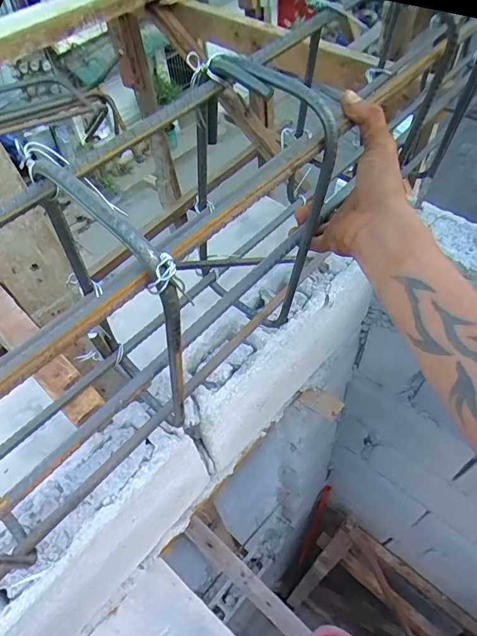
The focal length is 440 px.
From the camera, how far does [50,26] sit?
1.025 metres

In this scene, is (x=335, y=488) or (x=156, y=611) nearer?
(x=156, y=611)

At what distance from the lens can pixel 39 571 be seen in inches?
16.94

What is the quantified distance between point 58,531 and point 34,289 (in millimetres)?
366

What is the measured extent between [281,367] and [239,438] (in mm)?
134

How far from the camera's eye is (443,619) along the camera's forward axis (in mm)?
1622

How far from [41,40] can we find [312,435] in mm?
1138

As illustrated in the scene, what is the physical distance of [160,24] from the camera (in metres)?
1.312

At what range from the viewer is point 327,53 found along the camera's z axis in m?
0.968

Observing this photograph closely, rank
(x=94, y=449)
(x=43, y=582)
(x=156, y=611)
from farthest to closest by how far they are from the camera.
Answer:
(x=156, y=611)
(x=94, y=449)
(x=43, y=582)

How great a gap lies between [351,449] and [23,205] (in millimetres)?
1287

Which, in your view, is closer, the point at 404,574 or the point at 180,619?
the point at 180,619

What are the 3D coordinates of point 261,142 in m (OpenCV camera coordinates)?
(0.070, -0.534, 1.328)

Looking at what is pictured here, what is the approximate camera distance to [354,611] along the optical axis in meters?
2.074

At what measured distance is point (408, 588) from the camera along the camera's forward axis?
1.692m

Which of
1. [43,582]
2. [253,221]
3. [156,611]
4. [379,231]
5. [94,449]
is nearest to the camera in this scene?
[379,231]

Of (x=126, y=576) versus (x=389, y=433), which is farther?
(x=389, y=433)

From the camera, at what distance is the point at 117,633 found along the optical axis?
107.6 cm

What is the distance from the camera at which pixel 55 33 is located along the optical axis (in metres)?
1.054

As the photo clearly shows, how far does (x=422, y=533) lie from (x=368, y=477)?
0.256 m

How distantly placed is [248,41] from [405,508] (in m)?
1.432

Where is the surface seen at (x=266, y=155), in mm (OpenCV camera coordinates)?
(88, -512, 1372)

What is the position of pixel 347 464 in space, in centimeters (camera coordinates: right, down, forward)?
(36.4, 48.6, 144.8)
